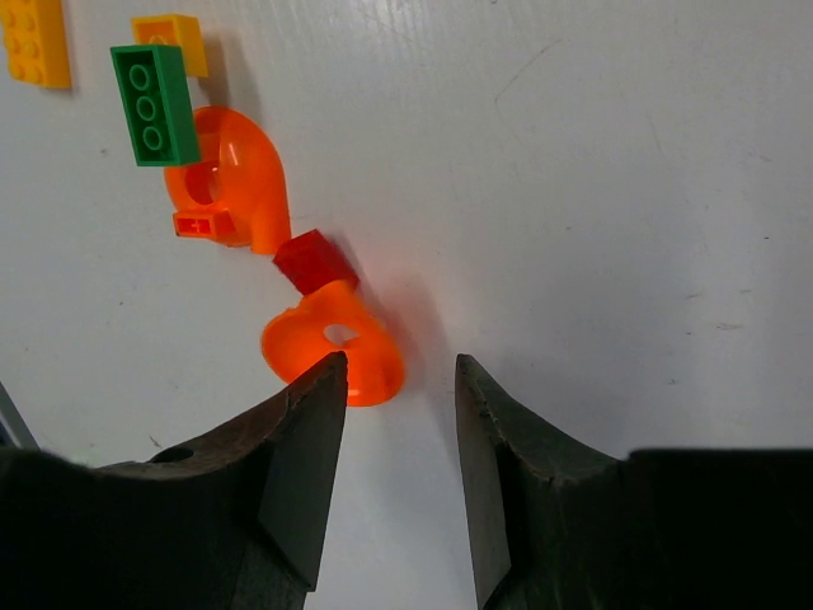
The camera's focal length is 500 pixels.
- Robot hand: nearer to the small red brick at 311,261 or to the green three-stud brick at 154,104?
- The small red brick
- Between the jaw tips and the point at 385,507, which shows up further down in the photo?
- The point at 385,507
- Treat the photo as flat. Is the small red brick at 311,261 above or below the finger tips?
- Above
